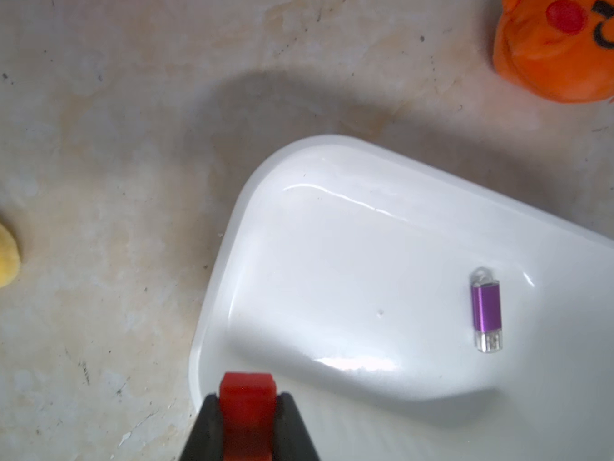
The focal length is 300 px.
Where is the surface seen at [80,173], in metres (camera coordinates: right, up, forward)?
(-0.155, 0.037, 0.186)

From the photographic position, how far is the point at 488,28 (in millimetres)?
234

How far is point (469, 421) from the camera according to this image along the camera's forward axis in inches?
9.68

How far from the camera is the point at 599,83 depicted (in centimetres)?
20.0

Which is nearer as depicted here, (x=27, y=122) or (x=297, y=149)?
(x=297, y=149)

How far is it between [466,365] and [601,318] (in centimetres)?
8.3

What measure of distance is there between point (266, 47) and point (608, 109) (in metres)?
0.247

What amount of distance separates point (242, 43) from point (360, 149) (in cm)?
11.9

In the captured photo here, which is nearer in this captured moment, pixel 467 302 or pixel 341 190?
pixel 341 190

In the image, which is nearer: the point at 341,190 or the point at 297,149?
the point at 297,149

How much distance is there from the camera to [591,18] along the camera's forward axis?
0.191 m

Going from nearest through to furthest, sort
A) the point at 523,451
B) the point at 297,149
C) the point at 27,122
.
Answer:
1. the point at 297,149
2. the point at 27,122
3. the point at 523,451

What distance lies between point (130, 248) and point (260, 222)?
0.093 m

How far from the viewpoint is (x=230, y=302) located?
207 millimetres

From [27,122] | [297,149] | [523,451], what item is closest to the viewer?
[297,149]

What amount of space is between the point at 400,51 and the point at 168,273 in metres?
0.216

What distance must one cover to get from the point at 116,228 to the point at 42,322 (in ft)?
0.271

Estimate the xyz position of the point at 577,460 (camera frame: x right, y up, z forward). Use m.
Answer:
(0.148, -0.120, 0.194)

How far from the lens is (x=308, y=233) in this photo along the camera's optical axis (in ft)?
0.707

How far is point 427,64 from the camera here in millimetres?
228

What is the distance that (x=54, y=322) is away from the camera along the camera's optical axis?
7.44 inches

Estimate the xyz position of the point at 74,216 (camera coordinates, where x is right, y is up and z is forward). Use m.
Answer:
(-0.160, 0.009, 0.187)

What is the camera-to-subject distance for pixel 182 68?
0.195 m
